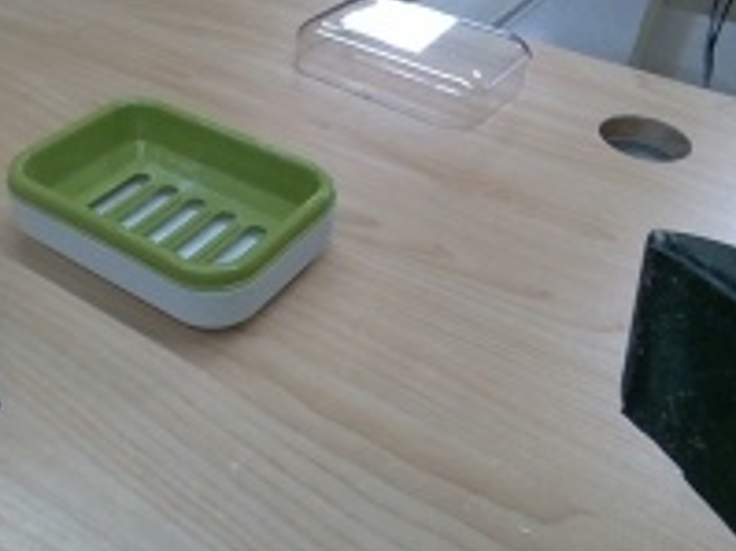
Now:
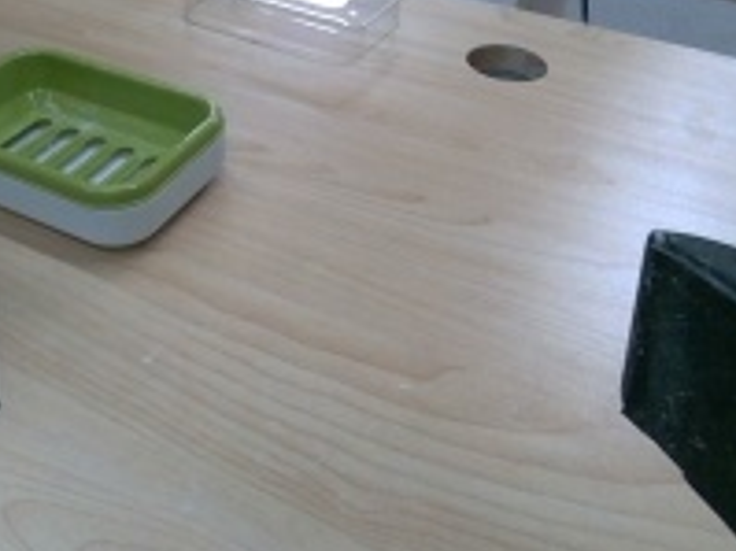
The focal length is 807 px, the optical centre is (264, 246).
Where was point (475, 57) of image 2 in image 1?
[608, 128]
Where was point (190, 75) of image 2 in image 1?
[298, 132]
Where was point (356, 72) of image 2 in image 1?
[477, 138]
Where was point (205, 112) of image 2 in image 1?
[316, 183]
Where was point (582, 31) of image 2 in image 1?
[729, 104]
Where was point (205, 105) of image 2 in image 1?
[316, 174]
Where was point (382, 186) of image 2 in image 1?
[503, 276]
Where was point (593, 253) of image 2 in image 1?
out of view
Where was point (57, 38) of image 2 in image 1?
[161, 82]
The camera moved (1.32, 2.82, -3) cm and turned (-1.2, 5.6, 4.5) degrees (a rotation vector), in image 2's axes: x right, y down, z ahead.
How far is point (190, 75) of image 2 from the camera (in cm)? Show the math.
In image 1: (298, 132)
Lens distortion: small
With the camera's turn undone = (298, 132) rotated by (1.2, -5.6, -4.5) degrees = (209, 115)
Disparity in y = 115 − 75 = 40 px
Pixels from centre = 115 − 246 = -131 px
Depth = (focal length × move down − pixels from centre × move ahead) ÷ disparity = (807 × 2.82 − (-131) × (-3)) ÷ 40 = (2275.74 − 393) ÷ 40 = 1882.74 ÷ 40 = 47.1 cm
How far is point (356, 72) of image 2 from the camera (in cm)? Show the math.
In image 1: (477, 138)
Lens distortion: small
With the camera's turn undone = (477, 138) rotated by (1.2, -5.6, -4.5) degrees = (386, 110)
Disparity in y = 110 − 72 = 38 px
Pixels from centre = 110 − 246 = -136 px
Depth = (focal length × move down − pixels from centre × move ahead) ÷ disparity = (807 × 2.82 − (-136) × (-3)) ÷ 38 = (2275.74 − 408) ÷ 38 = 1867.74 ÷ 38 = 49.2 cm
